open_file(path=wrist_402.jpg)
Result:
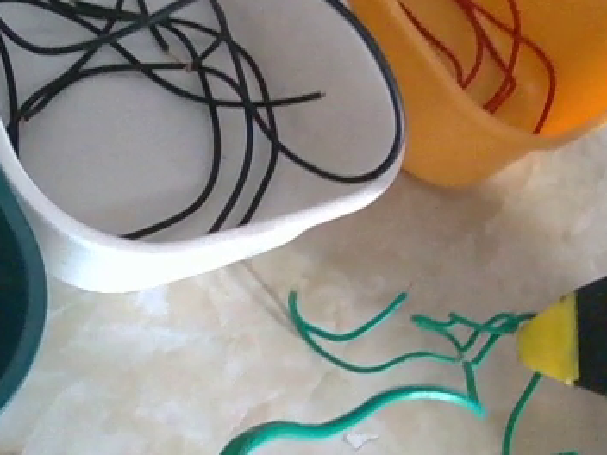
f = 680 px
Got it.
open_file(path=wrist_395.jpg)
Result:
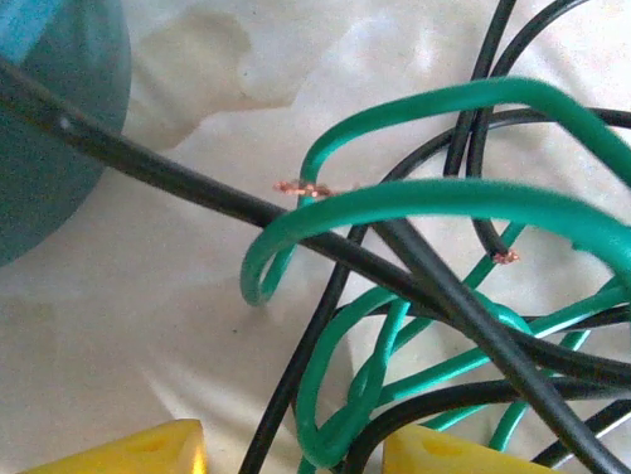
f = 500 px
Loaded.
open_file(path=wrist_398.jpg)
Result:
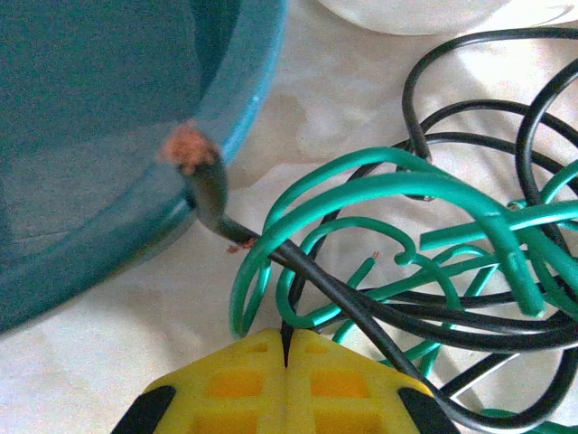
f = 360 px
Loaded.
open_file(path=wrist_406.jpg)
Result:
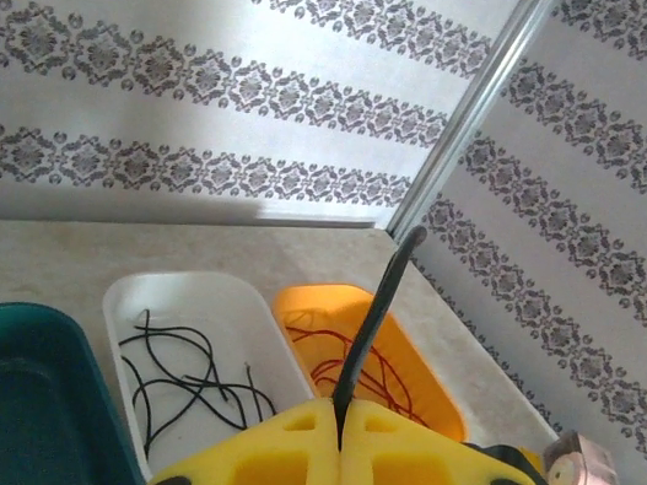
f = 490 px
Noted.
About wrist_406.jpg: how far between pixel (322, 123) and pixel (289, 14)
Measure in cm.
17.1 centimetres
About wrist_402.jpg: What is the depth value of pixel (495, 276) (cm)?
36.3 centimetres
